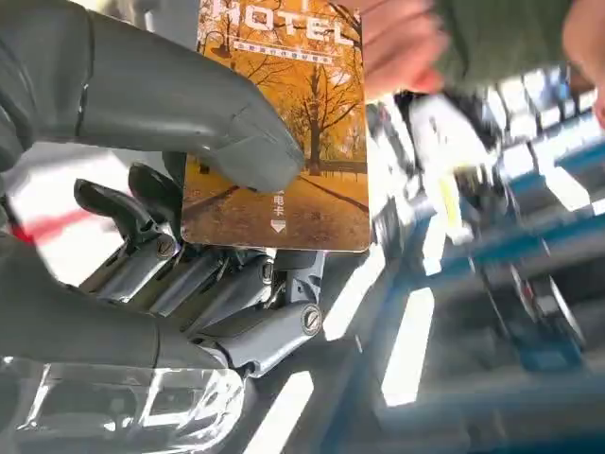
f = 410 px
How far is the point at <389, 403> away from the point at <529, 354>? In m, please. 0.91
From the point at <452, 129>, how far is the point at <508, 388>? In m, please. 1.37
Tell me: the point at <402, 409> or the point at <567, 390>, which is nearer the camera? point at <567, 390>
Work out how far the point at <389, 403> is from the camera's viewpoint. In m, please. 2.48
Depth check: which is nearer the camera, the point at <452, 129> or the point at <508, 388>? point at <452, 129>
